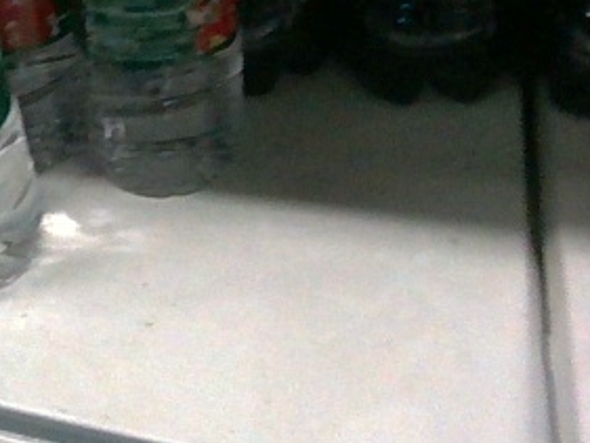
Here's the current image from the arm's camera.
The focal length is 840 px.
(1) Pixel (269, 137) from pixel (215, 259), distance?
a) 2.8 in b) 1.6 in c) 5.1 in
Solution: a
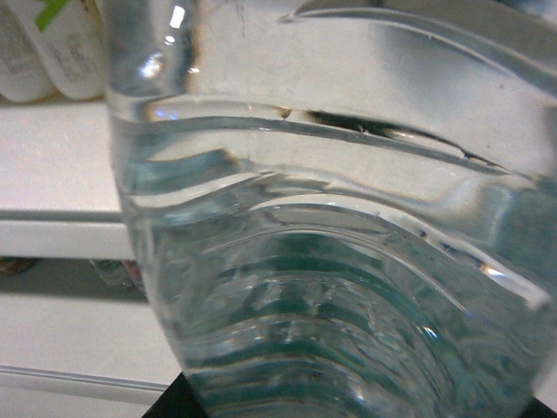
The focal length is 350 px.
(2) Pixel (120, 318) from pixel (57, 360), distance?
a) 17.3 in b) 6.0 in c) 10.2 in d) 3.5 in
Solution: d
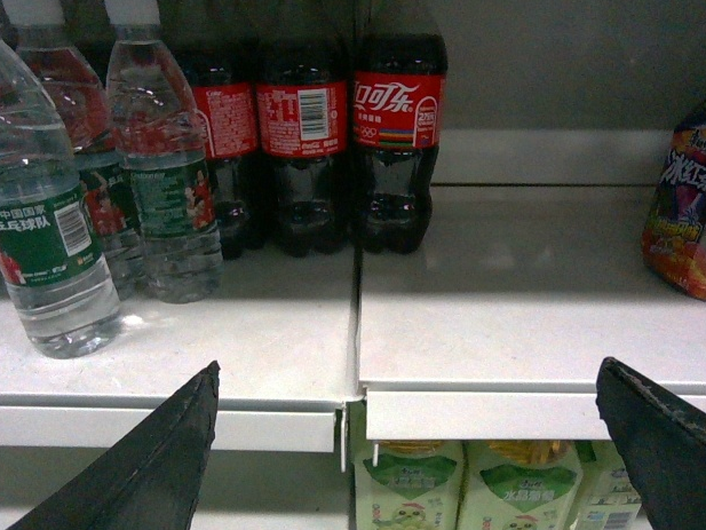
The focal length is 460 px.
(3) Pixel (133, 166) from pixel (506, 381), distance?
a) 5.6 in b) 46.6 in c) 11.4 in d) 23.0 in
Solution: c
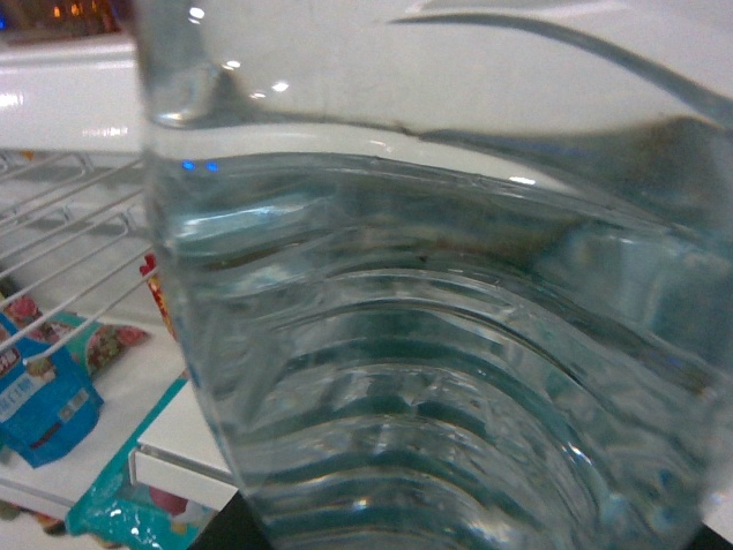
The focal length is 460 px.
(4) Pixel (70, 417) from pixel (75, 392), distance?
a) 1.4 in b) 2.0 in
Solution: a
